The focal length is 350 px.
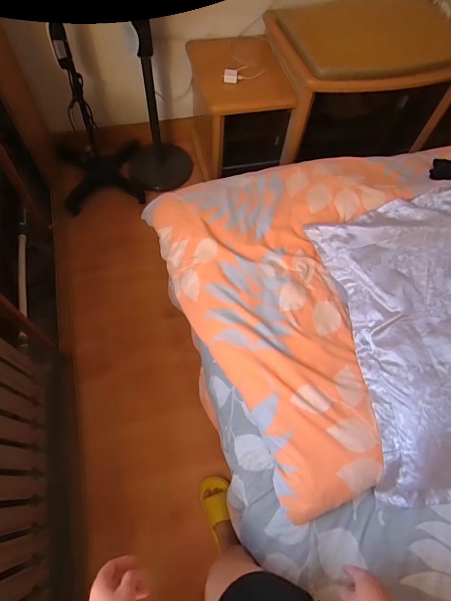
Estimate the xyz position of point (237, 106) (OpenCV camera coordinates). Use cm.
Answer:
(4.7, -75.7, 136.9)

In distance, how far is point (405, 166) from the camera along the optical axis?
3.814ft

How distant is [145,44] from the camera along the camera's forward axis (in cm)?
134.8

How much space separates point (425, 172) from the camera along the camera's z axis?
1132mm

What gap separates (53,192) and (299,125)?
1136mm

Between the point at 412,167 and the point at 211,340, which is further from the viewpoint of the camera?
the point at 412,167

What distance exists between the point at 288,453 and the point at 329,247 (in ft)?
1.70

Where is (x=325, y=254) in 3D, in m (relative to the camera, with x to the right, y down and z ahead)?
(0.266, -0.122, 0.932)

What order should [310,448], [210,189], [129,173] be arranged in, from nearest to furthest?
[310,448]
[210,189]
[129,173]

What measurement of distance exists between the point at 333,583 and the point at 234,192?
992 millimetres

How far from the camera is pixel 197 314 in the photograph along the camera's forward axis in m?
0.92

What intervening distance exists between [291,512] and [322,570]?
124 millimetres

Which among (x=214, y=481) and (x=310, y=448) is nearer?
(x=310, y=448)

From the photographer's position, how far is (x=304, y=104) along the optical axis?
140.6cm

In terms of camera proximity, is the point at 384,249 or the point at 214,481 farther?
the point at 214,481

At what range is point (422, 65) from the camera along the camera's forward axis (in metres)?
1.44

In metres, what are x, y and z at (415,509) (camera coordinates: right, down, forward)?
(0.417, 0.458, 0.772)

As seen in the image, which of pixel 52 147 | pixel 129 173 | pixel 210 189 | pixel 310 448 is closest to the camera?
pixel 310 448

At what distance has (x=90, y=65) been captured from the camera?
61.48 inches

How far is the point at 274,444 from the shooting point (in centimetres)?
77.2

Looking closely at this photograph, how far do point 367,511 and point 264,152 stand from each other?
148.5cm

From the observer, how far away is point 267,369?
80.6 centimetres

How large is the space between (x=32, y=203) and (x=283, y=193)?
1027 millimetres
